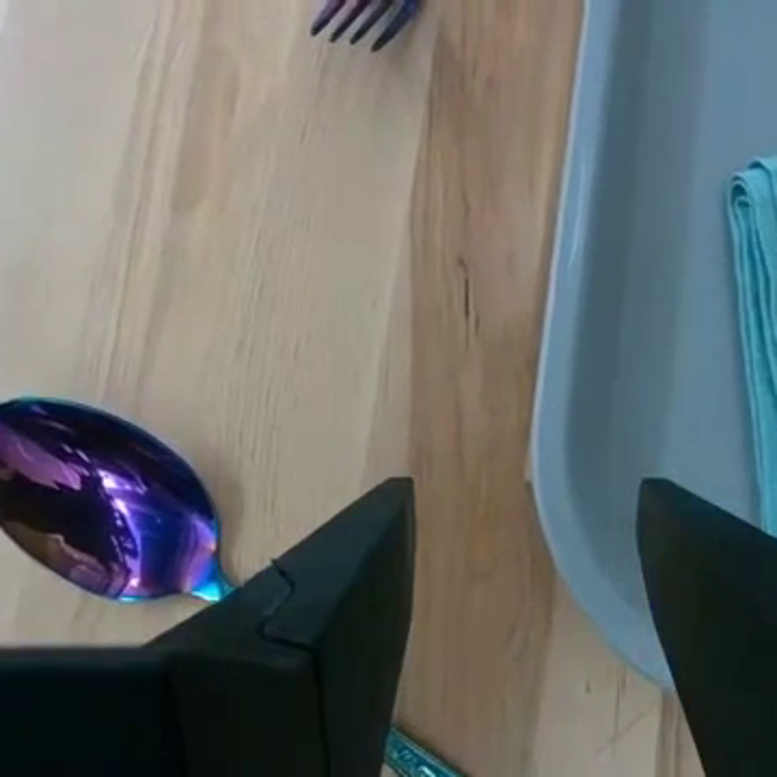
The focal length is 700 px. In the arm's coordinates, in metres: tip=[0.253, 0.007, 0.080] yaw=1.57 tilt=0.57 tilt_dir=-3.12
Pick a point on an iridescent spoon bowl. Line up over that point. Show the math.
Iridescent spoon bowl: pixel (91, 497)
Spot straight below the gripper: (518, 532)
Error right in the picture ≈ -0.104 m
Error up in the picture ≈ 0.007 m
Picture right, in the arm's axes = (cos(yaw), sin(yaw)) = (cos(1.57), sin(1.57)) = (0.001, 1.000)
Picture up, in the arm's axes = (-sin(yaw), cos(yaw)) = (-1.000, 0.001)
Move = error right × picture right + error up × picture up = -0.104 × (0.001, 1.000) + 0.007 × (-1.000, 0.001) = (-0.007, -0.104) m
New position = tip + move = (0.253, 0.007) + (-0.007, -0.104) = (0.246, -0.097) m
Distance to move = √((-0.007)² + (-0.104)²) = 0.104 m
Lined up before moving (within 0.02 m)? 0.104 ≥ 0.02, so no
